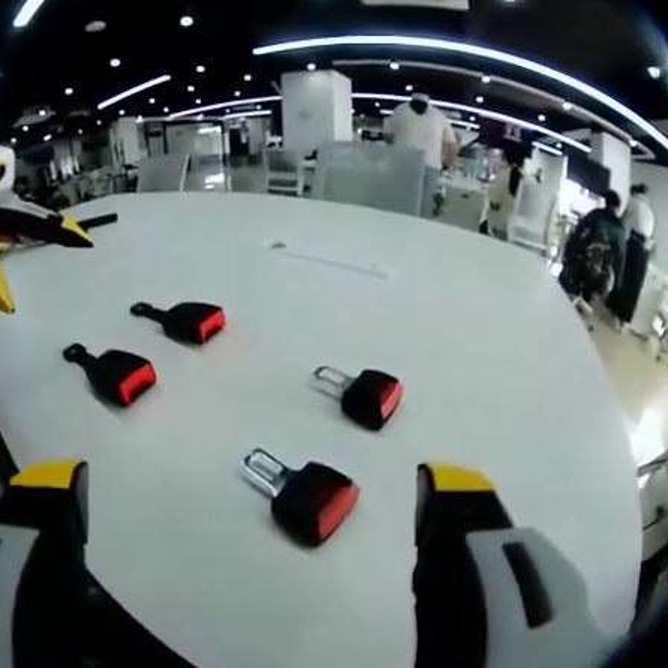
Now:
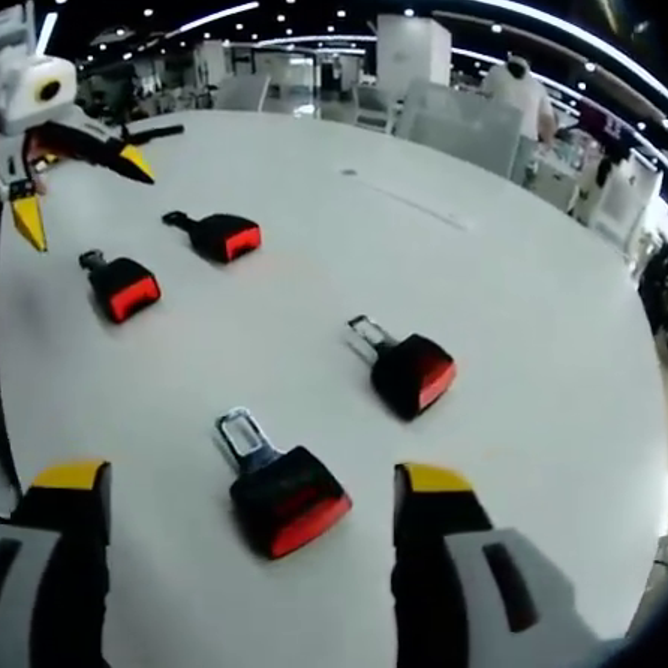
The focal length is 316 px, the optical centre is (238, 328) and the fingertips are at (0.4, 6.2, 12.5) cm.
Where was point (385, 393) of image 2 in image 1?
[355, 416]
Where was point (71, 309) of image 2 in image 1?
[73, 400]
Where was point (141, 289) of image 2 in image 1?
[141, 376]
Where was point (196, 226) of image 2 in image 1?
[165, 315]
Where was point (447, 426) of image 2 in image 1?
[407, 427]
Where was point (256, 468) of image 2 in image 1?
[284, 484]
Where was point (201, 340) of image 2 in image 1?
[202, 409]
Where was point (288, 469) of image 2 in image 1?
[309, 476]
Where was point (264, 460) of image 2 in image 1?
[287, 478]
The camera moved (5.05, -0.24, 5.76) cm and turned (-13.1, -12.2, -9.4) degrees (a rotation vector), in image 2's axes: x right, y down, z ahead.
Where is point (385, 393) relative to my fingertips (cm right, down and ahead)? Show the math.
In image 1: (355, 416)
Lens distortion: too large to triangulate
Depth by eye ≈ 18.4 cm
Right of the camera ≈ 9.5 cm
Down from the camera ≈ 4.2 cm
Offset = (right, down, depth) - fingertips = (9.5, 4.2, 18.4) - (0.4, 6.2, 12.5) = (9.1, -2.0, 5.9) cm
If I closed now, would that point be between the fingertips? no
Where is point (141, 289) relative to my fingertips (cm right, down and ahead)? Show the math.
In image 1: (141, 376)
Lens distortion: small
Without the rotation = (141, 376) rotated by (13.1, 12.2, 9.4) degrees = (211, 293)
Shift in x = 211 - 141 = 70 px
Pixels from centre = 211 - 238 = -27 px
Depth = (focal length · move right - pixels from centre · move ahead) / shift = (316 · 5.05 - (-27) · 5.76) / 70 = (1595.8 - (-155.52)) / 70 = 1751.32 / 70 = 25.0 cm
Right of the camera ≈ -8.0 cm
Down from the camera ≈ -3.2 cm
Offset = (right, down, depth) - fingertips = (-8.0, -3.2, 25.0) - (0.4, 6.2, 12.5) = (-8.4, -9.4, 12.5) cm
If I closed now, would that point be between the fingertips? no
